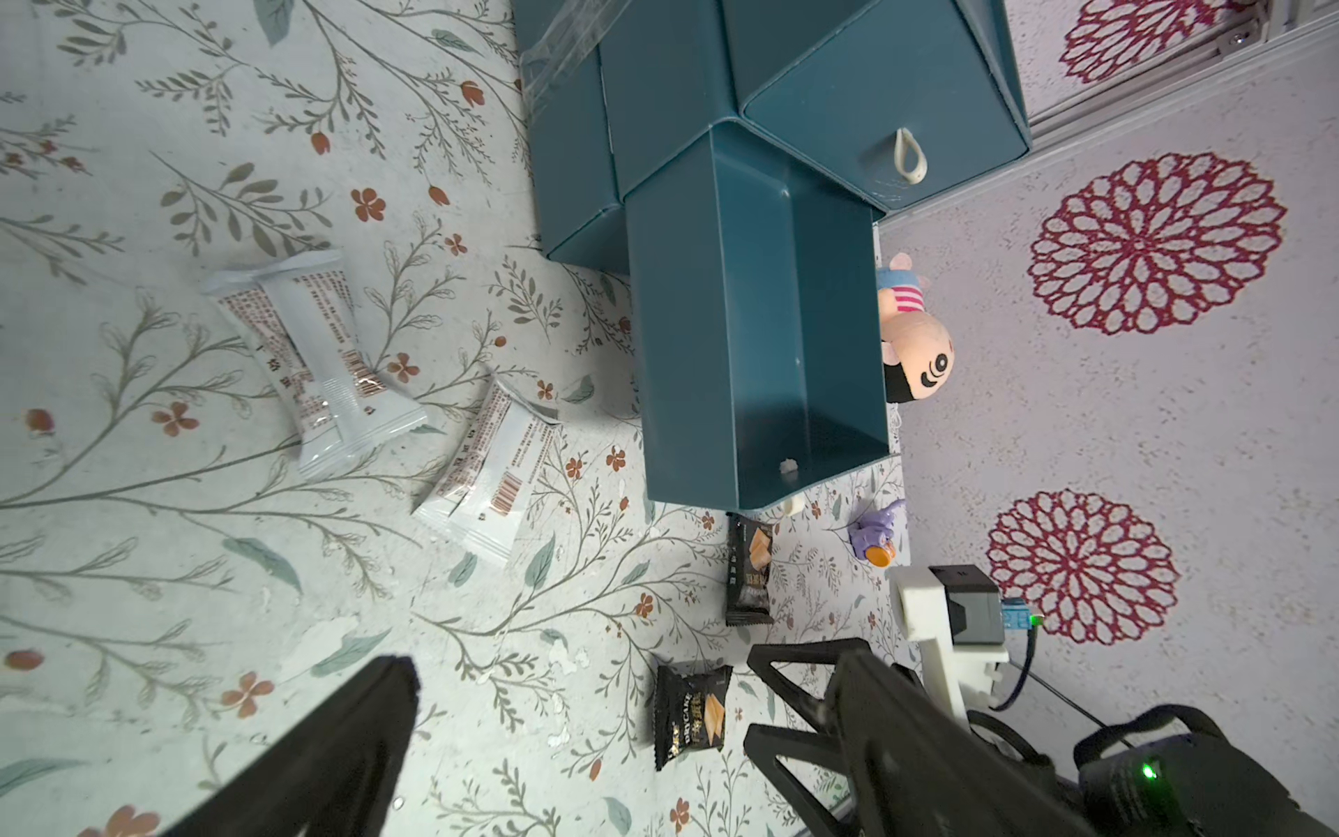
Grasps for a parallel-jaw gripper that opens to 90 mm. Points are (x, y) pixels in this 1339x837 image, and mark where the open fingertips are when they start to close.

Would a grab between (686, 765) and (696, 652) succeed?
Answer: Yes

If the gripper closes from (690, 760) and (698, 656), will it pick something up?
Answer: Yes

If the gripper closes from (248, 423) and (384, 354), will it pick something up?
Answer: Yes

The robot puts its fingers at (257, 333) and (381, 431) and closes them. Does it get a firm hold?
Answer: No

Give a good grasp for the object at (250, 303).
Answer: [[245, 390], [380, 342]]

